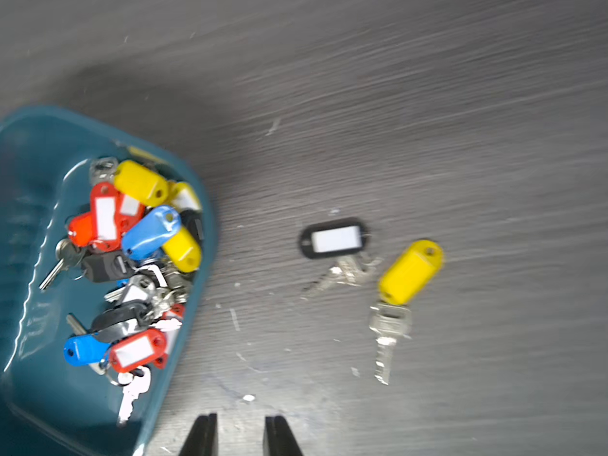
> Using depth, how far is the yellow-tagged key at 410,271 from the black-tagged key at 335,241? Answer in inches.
2.1 inches
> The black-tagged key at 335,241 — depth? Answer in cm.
23.8 centimeters, roughly.
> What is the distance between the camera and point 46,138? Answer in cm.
Maybe 20.2 centimeters.
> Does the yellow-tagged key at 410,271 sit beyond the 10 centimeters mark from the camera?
Yes
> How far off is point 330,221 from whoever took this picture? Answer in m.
Close to 0.243 meters.
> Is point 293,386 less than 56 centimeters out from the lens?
Yes
